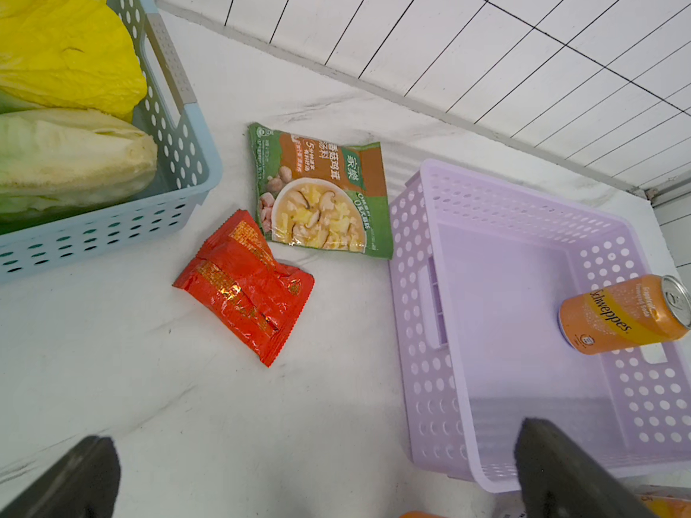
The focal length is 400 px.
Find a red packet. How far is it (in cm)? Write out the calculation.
Pixel: (256, 291)
Opposite edges: (204, 243), (294, 322)
Size in the image = √((294 − 204)² + (322 − 243)²) = 120 px
True size ≈ 9.7 cm
Distance = focal length × true size ÷ size in the image = 400 × 9.7 ÷ 120 = 32.3 cm
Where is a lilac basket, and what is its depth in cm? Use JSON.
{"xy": [501, 248], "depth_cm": 49.6}
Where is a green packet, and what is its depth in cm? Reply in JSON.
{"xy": [319, 182], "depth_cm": 40.4}
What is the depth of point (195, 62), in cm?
41.4
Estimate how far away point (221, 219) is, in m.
0.359
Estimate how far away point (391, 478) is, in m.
0.332
